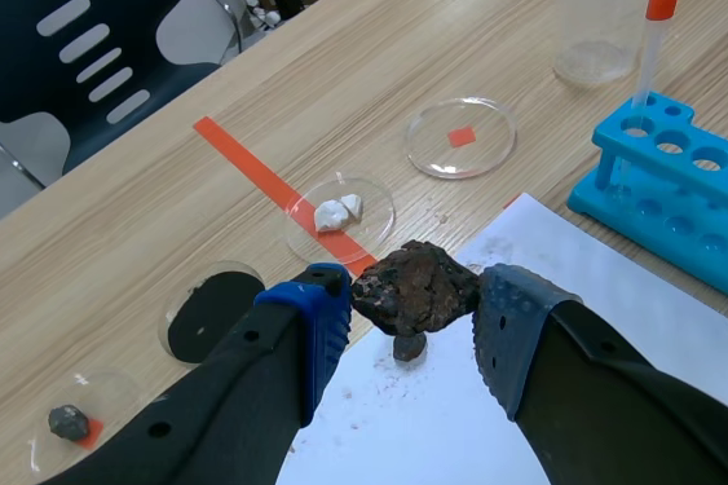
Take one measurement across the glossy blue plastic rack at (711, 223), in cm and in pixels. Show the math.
Actual size ≈ 7.8 cm
Edges: (661, 256), (725, 139)
Size in the image = √((725 - 661)² + (256 - 139)²) = 133 px
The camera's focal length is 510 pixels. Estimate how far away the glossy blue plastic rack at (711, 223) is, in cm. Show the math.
Depth = focal length × actual size / size in the image = 510 × 7.8 / 133 = 29.9 cm
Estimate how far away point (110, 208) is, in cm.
48.6
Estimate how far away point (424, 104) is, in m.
0.464
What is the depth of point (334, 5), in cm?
58.7
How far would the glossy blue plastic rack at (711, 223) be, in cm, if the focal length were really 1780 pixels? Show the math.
Depth = focal length × actual size / size in the image = 1780 × 7.8 / 133 = 104.4 cm
